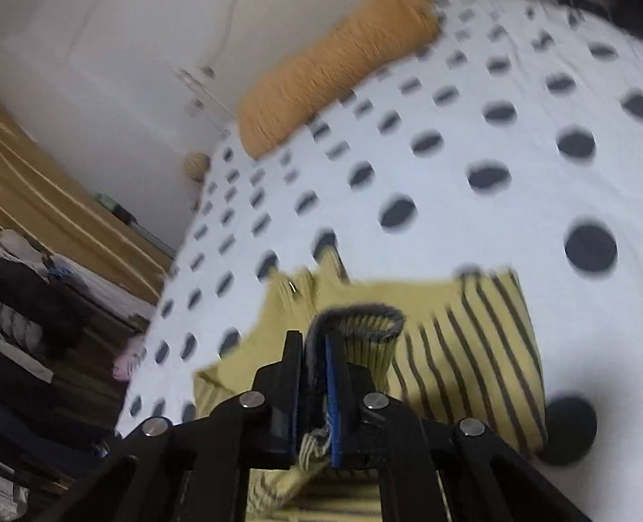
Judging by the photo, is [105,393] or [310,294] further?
[105,393]

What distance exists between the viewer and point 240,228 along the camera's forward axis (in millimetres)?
820

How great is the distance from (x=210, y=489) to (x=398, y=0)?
3.758 feet

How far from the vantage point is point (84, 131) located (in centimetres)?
160.9

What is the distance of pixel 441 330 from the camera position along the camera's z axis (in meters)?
0.27

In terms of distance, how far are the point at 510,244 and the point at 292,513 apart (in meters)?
0.35

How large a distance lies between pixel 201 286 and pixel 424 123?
649 millimetres

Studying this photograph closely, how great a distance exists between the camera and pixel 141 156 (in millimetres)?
1850

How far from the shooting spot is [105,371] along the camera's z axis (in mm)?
1525

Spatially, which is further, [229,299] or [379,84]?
[379,84]

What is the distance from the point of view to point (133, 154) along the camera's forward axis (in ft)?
5.98

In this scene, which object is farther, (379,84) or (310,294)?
(379,84)

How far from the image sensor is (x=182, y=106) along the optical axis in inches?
66.64

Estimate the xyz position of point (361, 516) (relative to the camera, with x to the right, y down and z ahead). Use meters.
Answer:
(0.038, 0.225, 0.207)

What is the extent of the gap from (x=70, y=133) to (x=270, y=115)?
177.4cm

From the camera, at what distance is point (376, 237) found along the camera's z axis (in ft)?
1.43

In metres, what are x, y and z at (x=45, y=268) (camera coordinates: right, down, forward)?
(-1.374, 0.043, 1.110)
